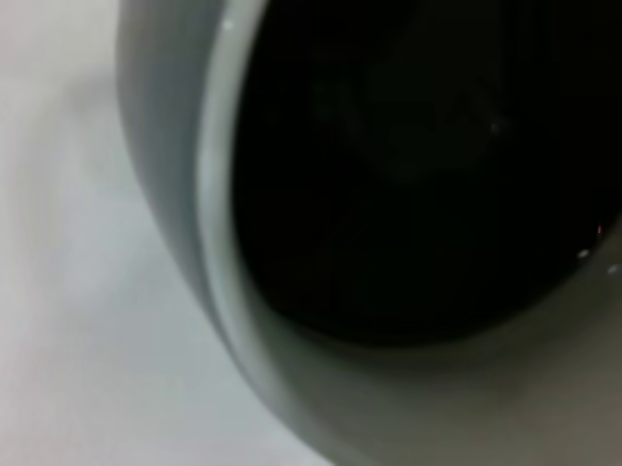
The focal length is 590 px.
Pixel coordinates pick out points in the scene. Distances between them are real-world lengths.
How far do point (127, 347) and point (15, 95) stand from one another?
6.9cm

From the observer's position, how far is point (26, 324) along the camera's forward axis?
149 mm

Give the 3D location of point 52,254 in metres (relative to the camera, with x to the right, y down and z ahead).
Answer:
(-0.061, 0.004, 0.144)

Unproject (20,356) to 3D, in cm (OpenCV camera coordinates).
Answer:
(-7.2, 3.0, 15.2)

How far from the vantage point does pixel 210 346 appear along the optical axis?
16.6 cm

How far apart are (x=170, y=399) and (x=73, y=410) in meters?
0.026

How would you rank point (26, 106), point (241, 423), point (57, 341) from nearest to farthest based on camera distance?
point (26, 106) → point (57, 341) → point (241, 423)

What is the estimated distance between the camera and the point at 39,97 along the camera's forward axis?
0.131 metres

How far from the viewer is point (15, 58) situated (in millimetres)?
127

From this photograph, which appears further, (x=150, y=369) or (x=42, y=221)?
(x=150, y=369)

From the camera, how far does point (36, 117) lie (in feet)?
0.433

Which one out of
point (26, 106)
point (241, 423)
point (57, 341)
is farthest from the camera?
point (241, 423)

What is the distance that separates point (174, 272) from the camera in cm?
15.5

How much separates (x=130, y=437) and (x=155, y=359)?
0.086ft

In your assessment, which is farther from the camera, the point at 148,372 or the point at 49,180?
the point at 148,372

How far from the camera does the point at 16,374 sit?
153 mm

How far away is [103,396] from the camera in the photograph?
16.3 centimetres

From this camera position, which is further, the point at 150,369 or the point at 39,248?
the point at 150,369

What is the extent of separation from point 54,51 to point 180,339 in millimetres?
79

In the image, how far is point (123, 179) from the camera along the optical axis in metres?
0.142

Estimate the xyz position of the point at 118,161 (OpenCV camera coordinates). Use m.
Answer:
(-0.044, -0.018, 0.140)

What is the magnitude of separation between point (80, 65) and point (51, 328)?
66 mm
